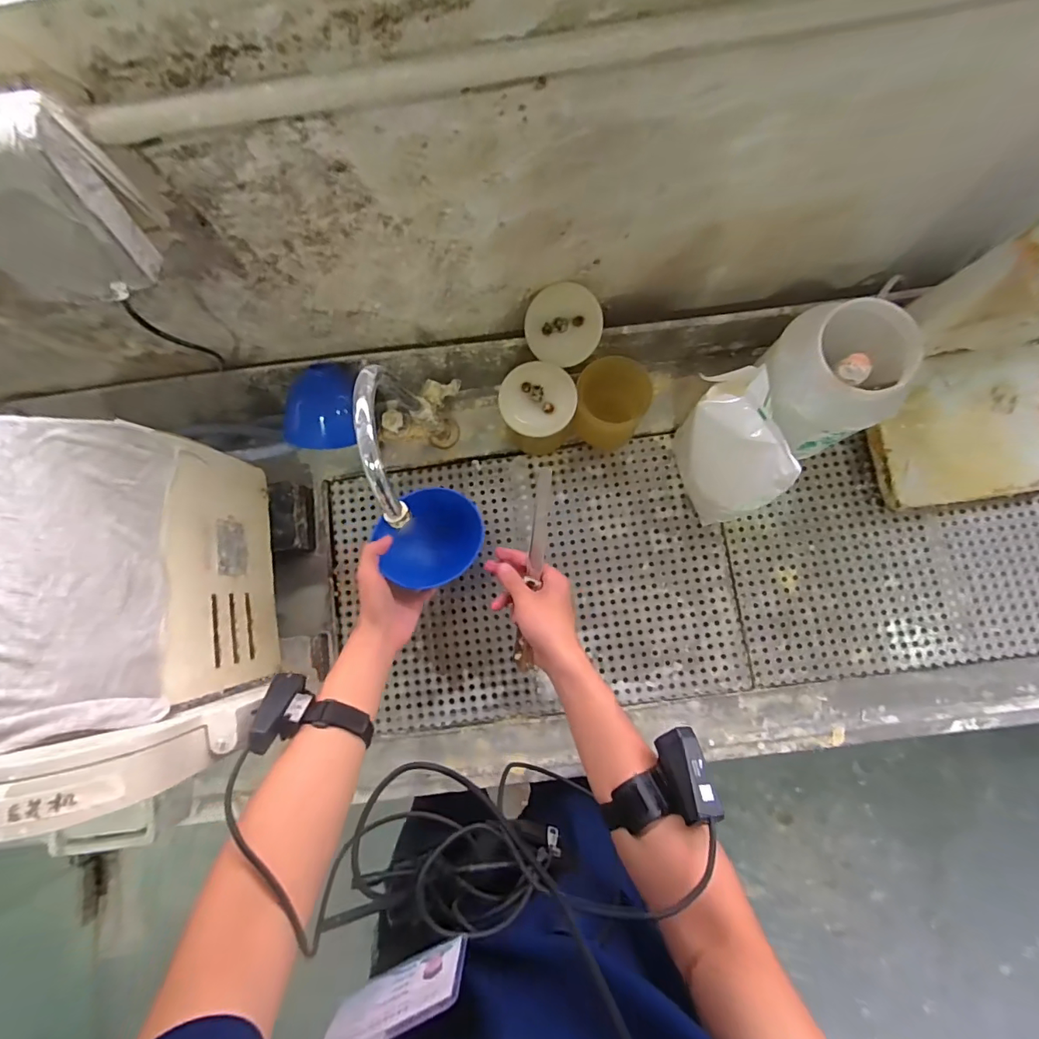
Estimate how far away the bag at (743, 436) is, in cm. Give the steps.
Edges: (705, 377), (753, 513)
Actual size ≈ 17.6 cm
Apparent size = √((753 − 705)² + (513 − 377)²) = 144 px
Focal length ≈ 480 px
Distance = focal length × actual size / apparent size = 480 × 17.6 / 144 = 58.7 cm
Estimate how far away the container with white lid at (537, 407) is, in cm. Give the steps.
Edges: (537, 361), (537, 454)
Actual size ≈ 13.4 cm
Apparent size = 454 − 361 = 93 px
Distance = focal length × actual size / apparent size = 480 × 13.4 / 93 = 69.2 cm
